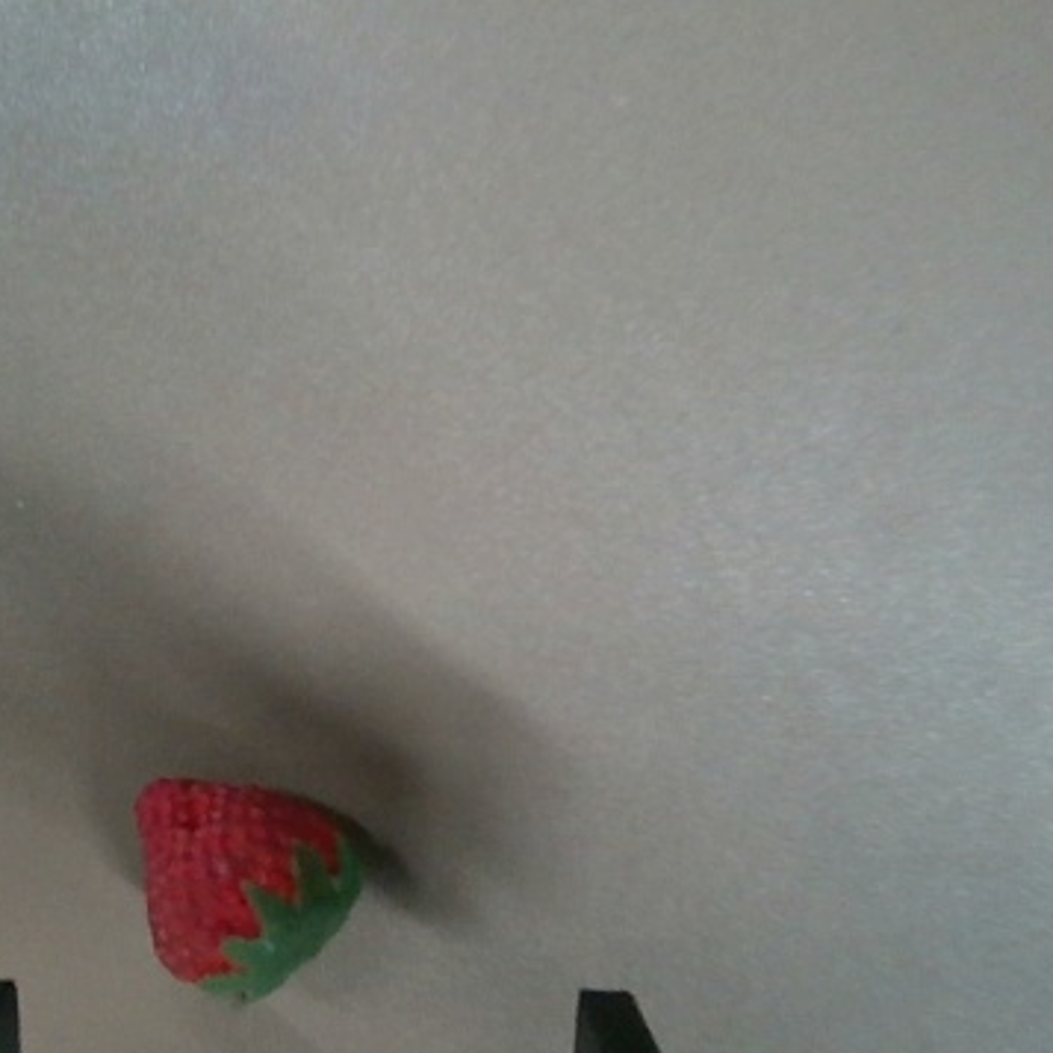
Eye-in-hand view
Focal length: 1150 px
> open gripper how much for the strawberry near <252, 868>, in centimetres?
3.0
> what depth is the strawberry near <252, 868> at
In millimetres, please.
161
